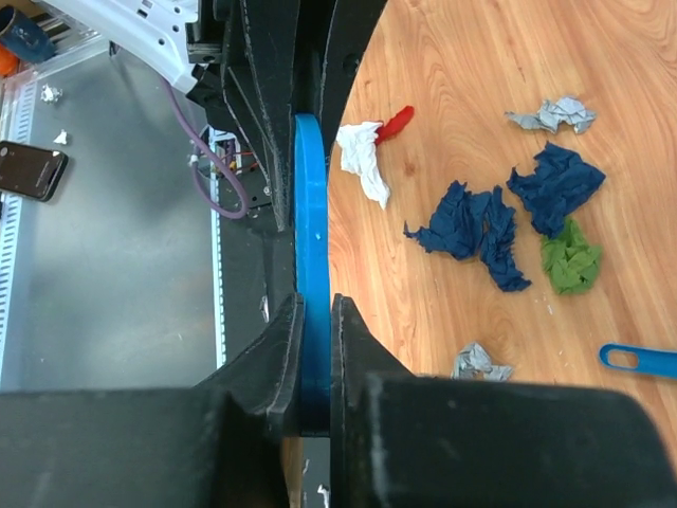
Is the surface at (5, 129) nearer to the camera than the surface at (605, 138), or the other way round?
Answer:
the surface at (605, 138)
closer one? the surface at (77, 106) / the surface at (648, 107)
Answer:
the surface at (648, 107)
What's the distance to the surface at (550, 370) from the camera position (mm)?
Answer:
about 404 mm
